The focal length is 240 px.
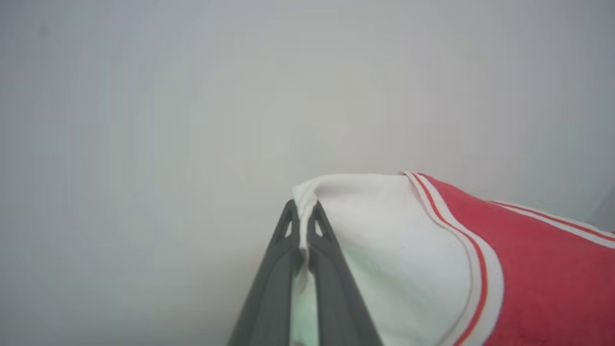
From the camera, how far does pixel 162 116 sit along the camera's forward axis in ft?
0.750

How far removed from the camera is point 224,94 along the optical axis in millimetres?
233

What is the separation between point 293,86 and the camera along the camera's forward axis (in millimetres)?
243

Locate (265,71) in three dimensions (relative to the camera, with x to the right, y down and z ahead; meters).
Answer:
(-0.040, -0.094, 0.235)

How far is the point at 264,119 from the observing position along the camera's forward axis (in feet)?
0.805

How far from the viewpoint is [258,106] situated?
24.1 cm

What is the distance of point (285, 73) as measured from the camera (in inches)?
9.40

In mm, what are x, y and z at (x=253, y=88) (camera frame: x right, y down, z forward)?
(-52, -77, 236)

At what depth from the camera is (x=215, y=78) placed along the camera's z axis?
0.750ft

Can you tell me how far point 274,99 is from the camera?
24.2 cm

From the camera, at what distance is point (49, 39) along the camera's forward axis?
0.194 m
